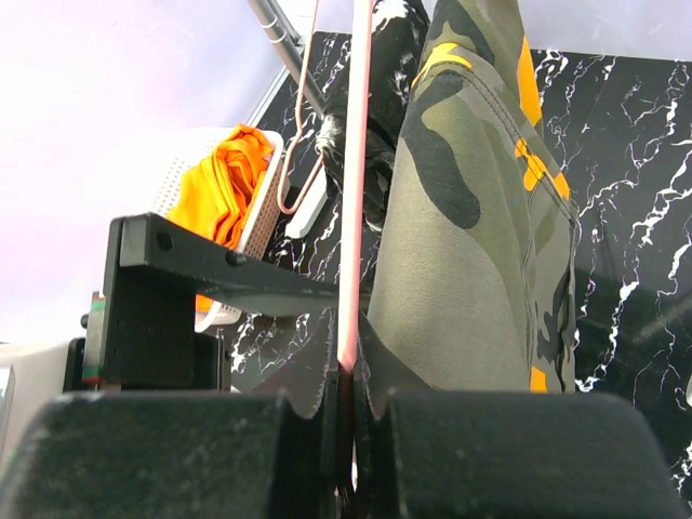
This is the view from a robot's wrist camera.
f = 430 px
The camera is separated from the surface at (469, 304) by eighteen centimetres.
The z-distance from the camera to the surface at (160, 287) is seventeen centimetres.
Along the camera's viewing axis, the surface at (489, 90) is twenty-two centimetres out.
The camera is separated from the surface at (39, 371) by fourteen centimetres.
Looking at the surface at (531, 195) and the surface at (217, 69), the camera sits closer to the surface at (531, 195).
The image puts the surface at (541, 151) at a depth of twenty-six centimetres.
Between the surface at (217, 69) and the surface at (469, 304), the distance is eighty-six centimetres.
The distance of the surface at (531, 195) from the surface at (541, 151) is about three centimetres.
